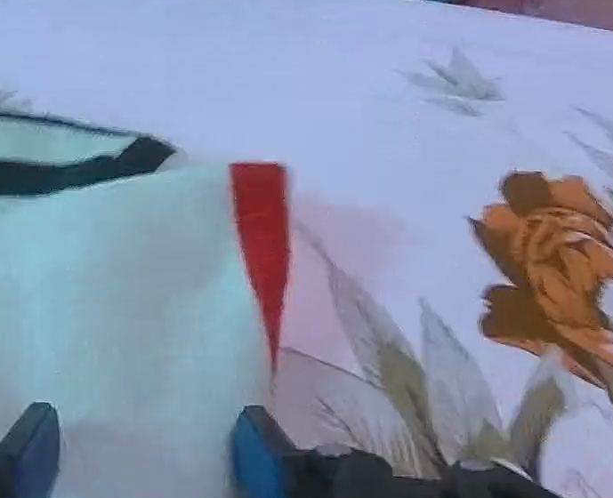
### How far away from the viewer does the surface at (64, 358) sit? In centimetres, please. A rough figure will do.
16 centimetres.

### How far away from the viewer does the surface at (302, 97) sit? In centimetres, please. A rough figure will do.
29 centimetres.

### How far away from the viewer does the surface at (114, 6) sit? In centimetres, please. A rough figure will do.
33 centimetres.

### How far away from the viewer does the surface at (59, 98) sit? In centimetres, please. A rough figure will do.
26 centimetres.

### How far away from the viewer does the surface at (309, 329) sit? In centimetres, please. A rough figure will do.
20 centimetres.

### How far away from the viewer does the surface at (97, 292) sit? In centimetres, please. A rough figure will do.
17 centimetres.

